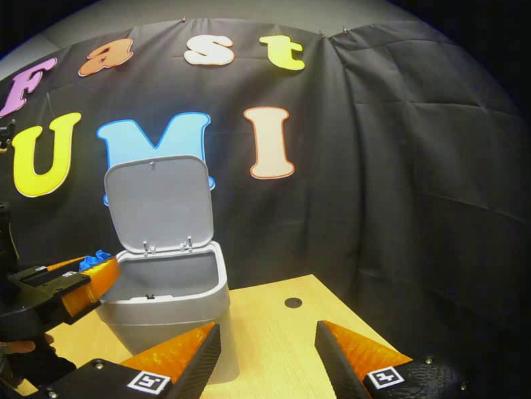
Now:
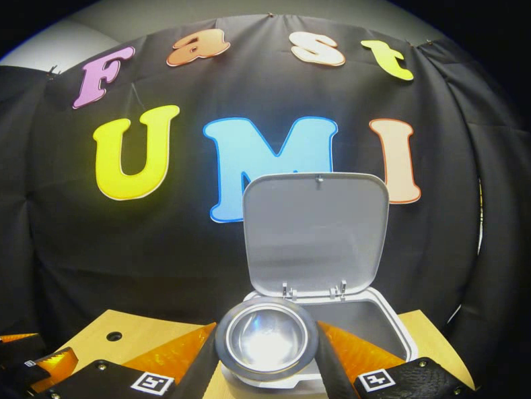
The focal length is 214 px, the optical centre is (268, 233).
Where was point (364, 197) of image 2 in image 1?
[190, 173]
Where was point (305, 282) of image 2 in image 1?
[161, 240]
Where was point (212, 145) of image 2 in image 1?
[103, 144]
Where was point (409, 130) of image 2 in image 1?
[285, 115]
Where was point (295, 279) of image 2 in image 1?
[154, 239]
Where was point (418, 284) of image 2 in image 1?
[305, 250]
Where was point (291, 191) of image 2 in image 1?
[136, 175]
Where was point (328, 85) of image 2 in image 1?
[209, 83]
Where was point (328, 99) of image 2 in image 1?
[206, 95]
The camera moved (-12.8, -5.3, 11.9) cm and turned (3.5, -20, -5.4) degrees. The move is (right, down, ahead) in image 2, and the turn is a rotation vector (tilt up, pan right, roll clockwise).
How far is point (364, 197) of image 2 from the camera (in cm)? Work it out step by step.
Same point in image 1: (190, 173)
Lens distortion: too large to triangulate
Estimated depth ≈ 26.0 cm
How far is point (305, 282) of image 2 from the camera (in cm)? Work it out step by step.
Same point in image 1: (161, 240)
Lens distortion: too large to triangulate
Estimated depth ≈ 31.8 cm
